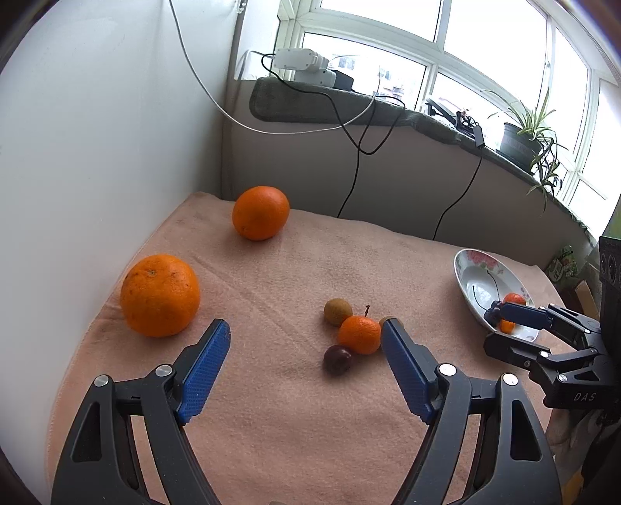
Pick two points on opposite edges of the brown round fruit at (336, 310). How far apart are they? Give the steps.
Actual size ≈ 2.7 cm
Edges: (325, 320), (347, 301)
Size in pixels = √((347 − 325)² + (320 − 301)²) = 29 px
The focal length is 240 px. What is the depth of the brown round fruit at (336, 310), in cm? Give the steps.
Depth = focal length × actual size ÷ size in pixels = 240 × 2.7 ÷ 29 = 22.3 cm
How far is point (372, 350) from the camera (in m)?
0.18
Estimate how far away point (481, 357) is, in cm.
19.9
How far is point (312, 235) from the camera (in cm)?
31.3
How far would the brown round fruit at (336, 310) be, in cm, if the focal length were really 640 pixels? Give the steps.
Depth = focal length × actual size ÷ size in pixels = 640 × 2.7 ÷ 29 = 59.6 cm
